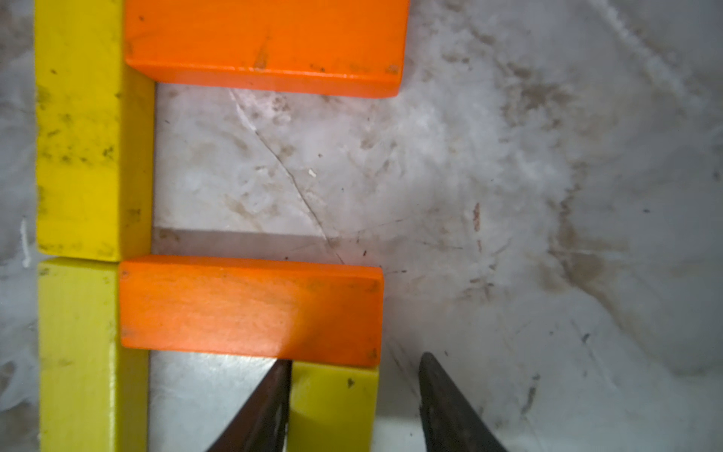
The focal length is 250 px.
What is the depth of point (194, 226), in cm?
9.7
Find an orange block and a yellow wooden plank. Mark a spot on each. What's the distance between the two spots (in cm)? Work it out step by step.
Orange block: at (214, 305), depth ≈ 8.3 cm
Yellow wooden plank: at (94, 374), depth ≈ 8.7 cm
Offset across the image ≈ 5.0 cm
Depth offset = 8.7 - 8.3 = 0.4 cm
Straight-line distance = √(offset across the image² + depth offset²) = √(5.0² + 0.4²) = 5.0 cm
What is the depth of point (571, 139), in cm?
8.9
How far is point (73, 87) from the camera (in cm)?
8.1
